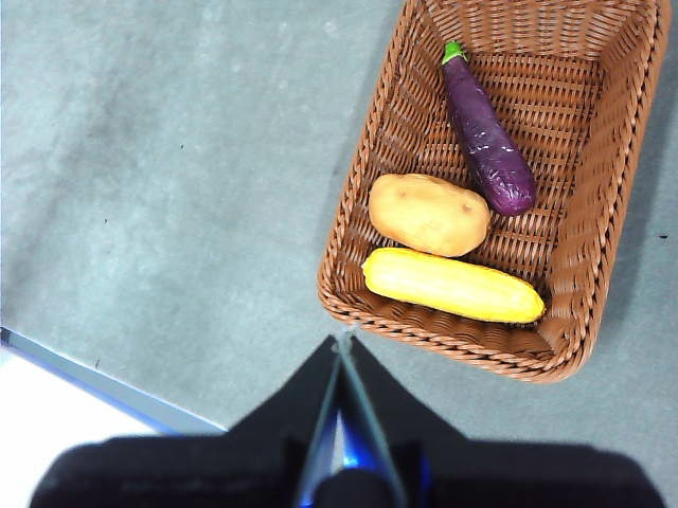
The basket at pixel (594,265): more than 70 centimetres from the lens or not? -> no
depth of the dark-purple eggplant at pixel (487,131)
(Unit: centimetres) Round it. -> roughly 36 centimetres
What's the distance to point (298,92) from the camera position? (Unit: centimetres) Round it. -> roughly 49 centimetres
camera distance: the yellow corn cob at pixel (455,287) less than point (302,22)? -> yes
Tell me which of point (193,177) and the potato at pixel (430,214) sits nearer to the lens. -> the potato at pixel (430,214)
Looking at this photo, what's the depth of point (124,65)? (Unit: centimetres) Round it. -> roughly 58 centimetres
